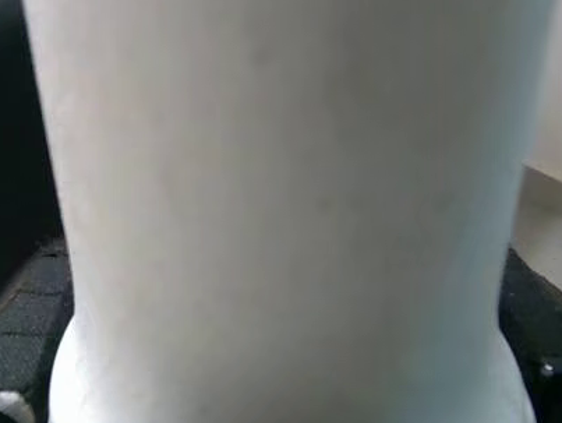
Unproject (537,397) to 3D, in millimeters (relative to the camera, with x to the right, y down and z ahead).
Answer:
(29, 21, 70)

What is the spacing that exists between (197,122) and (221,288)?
0.058 ft

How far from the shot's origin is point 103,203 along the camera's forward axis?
2.25 inches

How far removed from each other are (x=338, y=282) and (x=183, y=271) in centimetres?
1.6

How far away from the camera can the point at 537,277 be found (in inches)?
3.10

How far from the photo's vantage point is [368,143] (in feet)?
0.174

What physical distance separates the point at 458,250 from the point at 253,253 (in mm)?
22

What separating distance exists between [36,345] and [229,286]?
0.027 m

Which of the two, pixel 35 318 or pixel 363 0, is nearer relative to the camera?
pixel 363 0

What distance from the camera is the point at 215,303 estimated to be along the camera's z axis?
2.32 inches

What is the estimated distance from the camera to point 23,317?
70 mm

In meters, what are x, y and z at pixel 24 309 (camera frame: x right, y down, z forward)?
(-0.033, 0.013, 0.072)

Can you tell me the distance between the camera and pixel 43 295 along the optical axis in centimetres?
7.4

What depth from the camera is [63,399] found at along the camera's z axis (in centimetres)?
6.2

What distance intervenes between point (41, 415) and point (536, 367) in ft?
0.186

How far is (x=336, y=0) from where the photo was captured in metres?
0.048

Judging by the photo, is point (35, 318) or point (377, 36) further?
point (35, 318)

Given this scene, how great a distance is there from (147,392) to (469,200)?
39mm

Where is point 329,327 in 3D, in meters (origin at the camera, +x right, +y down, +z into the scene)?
(0.005, 0.012, 0.061)

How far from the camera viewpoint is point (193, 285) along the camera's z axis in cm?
5.8
